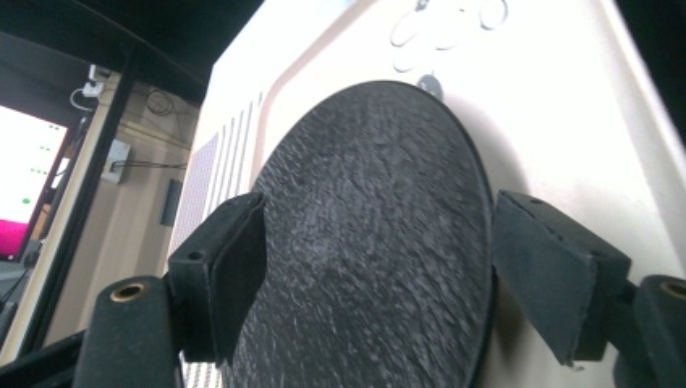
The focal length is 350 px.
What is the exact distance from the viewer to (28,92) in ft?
5.015

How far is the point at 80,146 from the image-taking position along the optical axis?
4.999 ft

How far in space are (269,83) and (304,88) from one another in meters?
0.096

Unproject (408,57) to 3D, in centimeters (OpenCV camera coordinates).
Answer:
(4.0, -8.4, 21.6)

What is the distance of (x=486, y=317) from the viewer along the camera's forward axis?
0.112 m

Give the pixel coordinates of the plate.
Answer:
(372, 243)

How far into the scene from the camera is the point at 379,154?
17.7cm

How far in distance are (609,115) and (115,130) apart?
4.446 ft

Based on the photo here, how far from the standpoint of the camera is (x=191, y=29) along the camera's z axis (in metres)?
1.391

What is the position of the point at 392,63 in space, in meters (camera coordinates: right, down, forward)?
(0.031, -0.084, 0.226)

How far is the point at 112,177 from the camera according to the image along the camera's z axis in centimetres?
136.6

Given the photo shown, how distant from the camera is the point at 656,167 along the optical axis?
108 millimetres

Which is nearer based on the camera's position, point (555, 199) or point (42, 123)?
point (555, 199)

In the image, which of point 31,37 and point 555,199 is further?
point 31,37

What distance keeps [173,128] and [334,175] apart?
64.57 inches

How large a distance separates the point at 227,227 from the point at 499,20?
16.4 cm

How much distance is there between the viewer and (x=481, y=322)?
11.2 cm

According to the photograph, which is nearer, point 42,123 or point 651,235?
point 651,235
